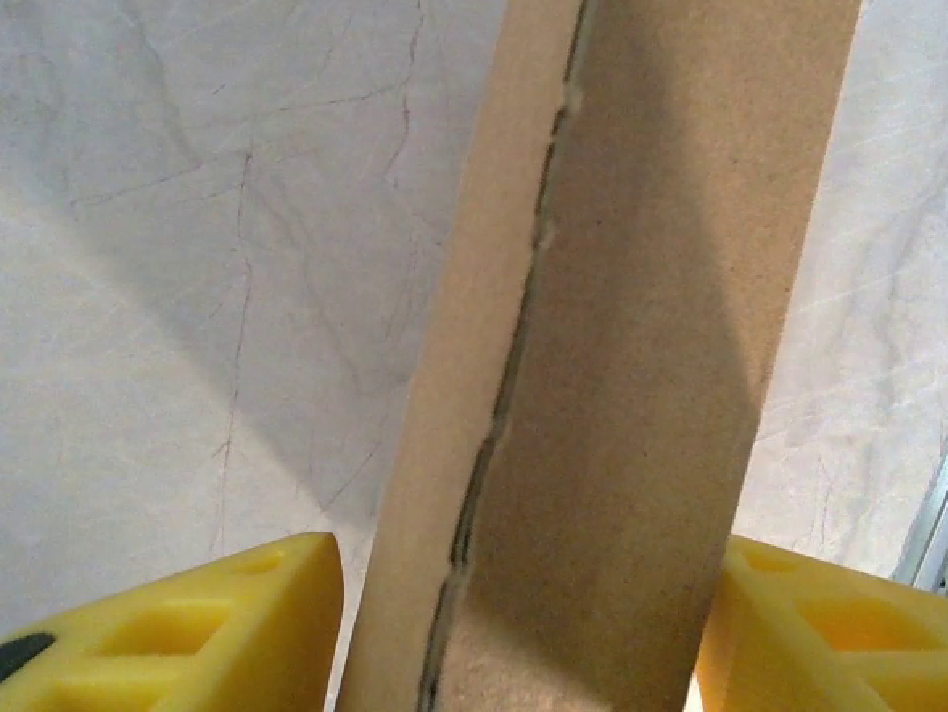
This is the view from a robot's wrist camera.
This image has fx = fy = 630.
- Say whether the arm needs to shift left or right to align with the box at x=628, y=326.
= right
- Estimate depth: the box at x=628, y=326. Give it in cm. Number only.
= 7.0
